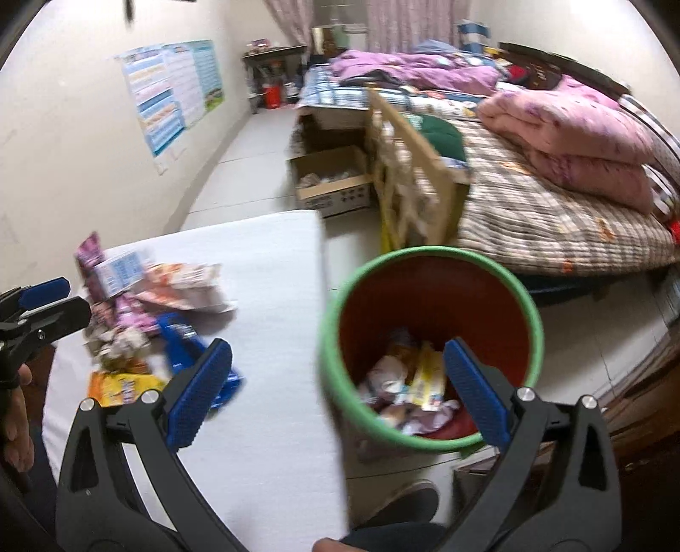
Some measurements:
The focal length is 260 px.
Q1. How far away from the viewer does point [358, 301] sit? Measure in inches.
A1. Looks like 12.6 inches.

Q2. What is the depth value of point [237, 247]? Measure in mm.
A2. It's roughly 390 millimeters from the lens.

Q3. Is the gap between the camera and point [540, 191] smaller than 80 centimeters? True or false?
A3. true

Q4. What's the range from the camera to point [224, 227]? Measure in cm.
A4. It's roughly 42.5 centimeters from the lens.

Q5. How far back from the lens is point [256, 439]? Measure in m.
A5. Close to 0.211 meters.

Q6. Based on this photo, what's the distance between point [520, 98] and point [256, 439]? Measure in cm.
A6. About 101.1 centimeters.

